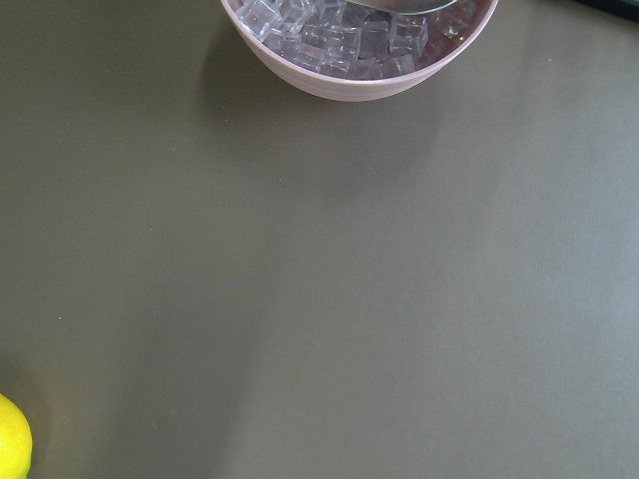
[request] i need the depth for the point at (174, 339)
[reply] The point at (174, 339) sits about 14.0 inches away.
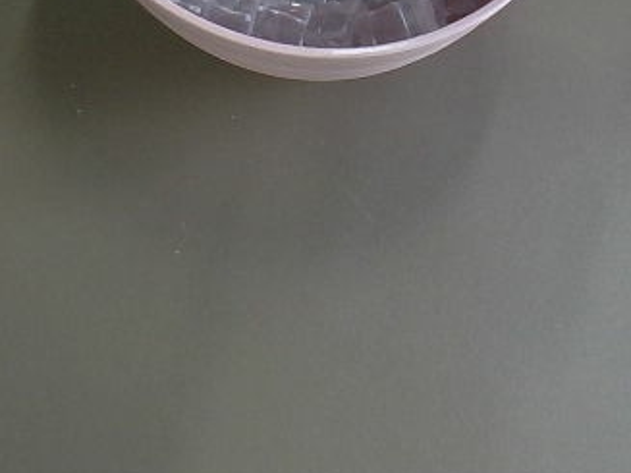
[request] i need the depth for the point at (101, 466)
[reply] The point at (101, 466) sits about 14.0 inches away.
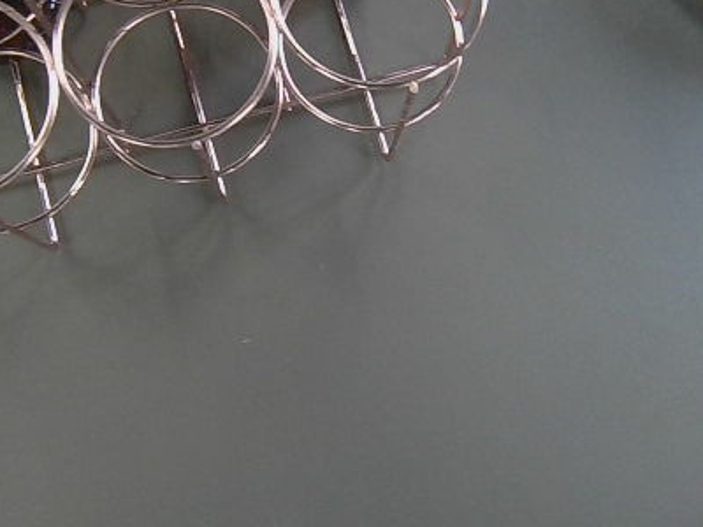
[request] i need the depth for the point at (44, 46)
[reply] The point at (44, 46) sits about 12.3 inches away.
